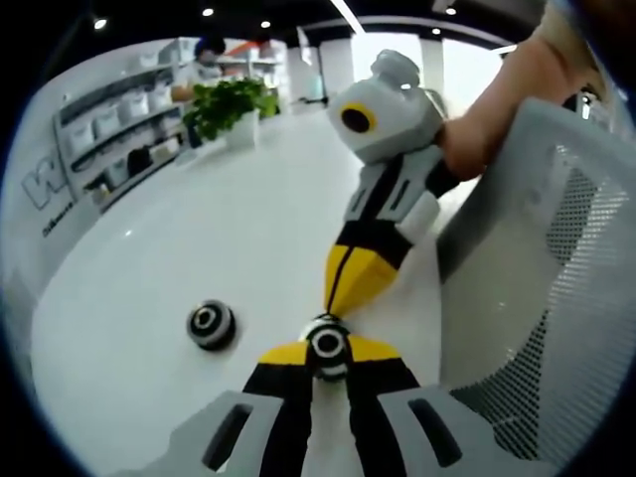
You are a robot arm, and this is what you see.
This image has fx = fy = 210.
camera to the surface at (303,210) distance pls
10.9 inches, roughly.
Depth of the surface at (347,253) from the viewer?
The depth is 5.5 inches.
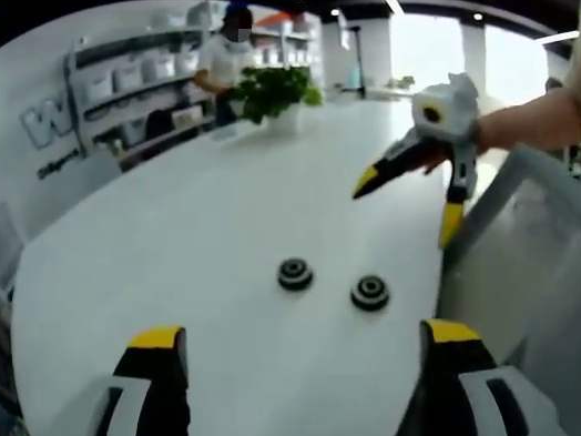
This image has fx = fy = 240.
camera to the surface at (231,320) distance pls
9.8 inches, roughly.
Depth of the surface at (282,211) from the viewer?
The depth is 16.8 inches.
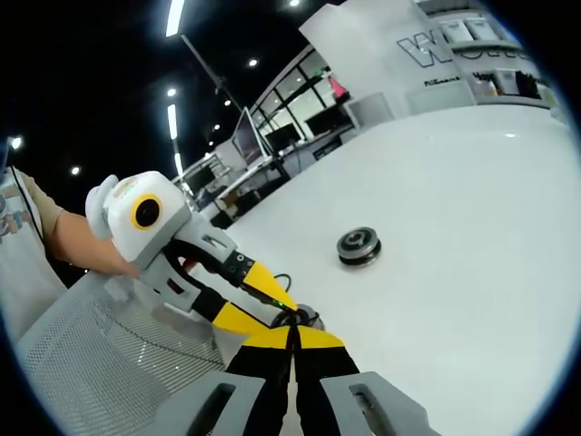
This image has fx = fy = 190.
camera to the surface at (320,305) distance pls
6.2 inches, roughly.
Depth of the surface at (304,88) from the viewer?
The depth is 120.1 inches.
